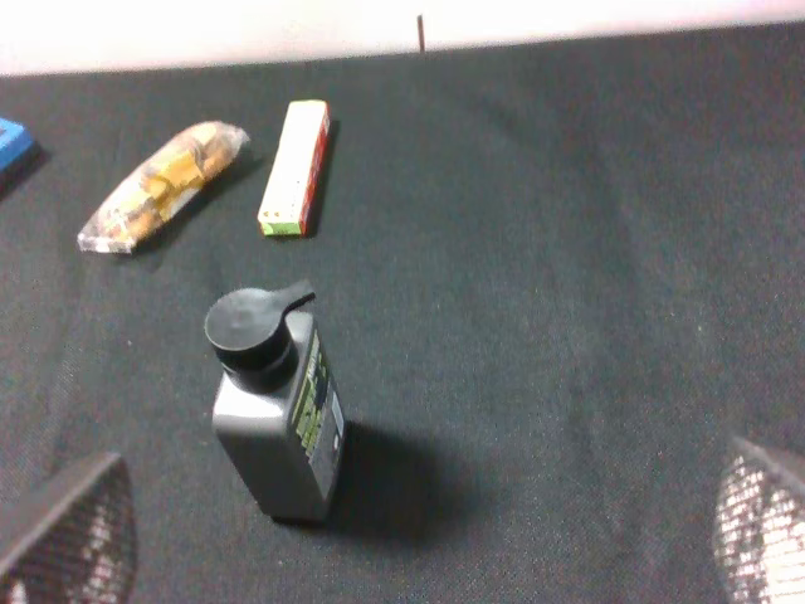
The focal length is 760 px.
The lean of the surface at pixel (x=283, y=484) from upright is 1 degree.
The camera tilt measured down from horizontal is 51 degrees.
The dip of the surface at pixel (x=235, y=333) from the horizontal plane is 2 degrees.
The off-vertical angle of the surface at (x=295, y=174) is 89 degrees.
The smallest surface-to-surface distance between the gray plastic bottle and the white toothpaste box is 15.7 cm.
